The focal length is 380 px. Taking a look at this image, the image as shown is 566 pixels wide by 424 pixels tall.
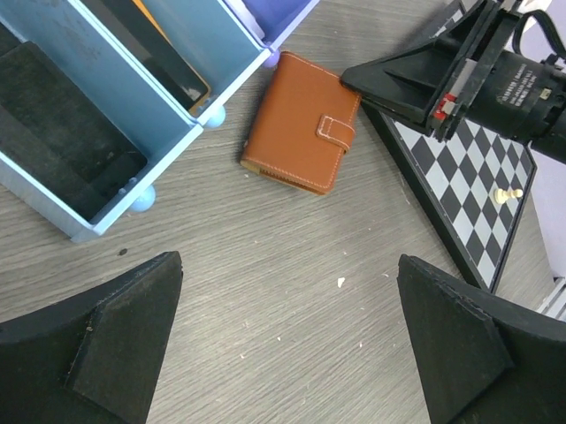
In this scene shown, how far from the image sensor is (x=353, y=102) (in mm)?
319

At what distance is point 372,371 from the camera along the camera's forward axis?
35.7 cm

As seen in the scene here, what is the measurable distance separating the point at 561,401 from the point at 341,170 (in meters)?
0.325

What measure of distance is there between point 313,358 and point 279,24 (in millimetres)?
272

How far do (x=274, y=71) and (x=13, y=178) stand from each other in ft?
0.675

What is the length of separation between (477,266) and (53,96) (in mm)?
466

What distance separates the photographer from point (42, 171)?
0.203 m

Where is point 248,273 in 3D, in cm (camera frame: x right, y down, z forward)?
(-2.6, 4.7, 29.4)

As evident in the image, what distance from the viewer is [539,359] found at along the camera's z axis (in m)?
0.061

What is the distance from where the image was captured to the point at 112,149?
226 mm

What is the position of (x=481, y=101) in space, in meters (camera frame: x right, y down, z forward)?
(0.147, -0.082, 0.276)

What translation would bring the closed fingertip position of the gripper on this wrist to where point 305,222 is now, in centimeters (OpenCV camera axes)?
(1.8, -1.0, 18.7)

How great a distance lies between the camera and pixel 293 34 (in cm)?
36.3

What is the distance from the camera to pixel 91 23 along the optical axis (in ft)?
0.580

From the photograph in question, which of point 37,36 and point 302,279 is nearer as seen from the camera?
point 37,36

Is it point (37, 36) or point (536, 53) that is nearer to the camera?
point (37, 36)

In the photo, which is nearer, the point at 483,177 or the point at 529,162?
the point at 483,177

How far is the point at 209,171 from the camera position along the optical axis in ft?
0.943

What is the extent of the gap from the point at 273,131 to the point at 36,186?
175 millimetres

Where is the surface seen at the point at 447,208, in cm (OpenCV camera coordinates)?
(19.5, -0.5, 44.4)

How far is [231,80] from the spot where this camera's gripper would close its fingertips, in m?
0.139

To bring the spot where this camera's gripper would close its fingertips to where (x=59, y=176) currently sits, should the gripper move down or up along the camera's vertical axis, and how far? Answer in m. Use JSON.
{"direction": "up", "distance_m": 0.038}

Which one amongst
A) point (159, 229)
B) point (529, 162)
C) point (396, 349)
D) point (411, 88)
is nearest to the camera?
point (159, 229)

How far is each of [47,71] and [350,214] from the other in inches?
10.42

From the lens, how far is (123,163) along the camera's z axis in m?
0.230

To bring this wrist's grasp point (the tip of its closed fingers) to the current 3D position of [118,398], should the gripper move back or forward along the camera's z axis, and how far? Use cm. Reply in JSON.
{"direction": "back", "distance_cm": 5.3}

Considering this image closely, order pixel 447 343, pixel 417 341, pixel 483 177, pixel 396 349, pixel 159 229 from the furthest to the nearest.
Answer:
pixel 483 177 > pixel 396 349 > pixel 159 229 > pixel 417 341 > pixel 447 343
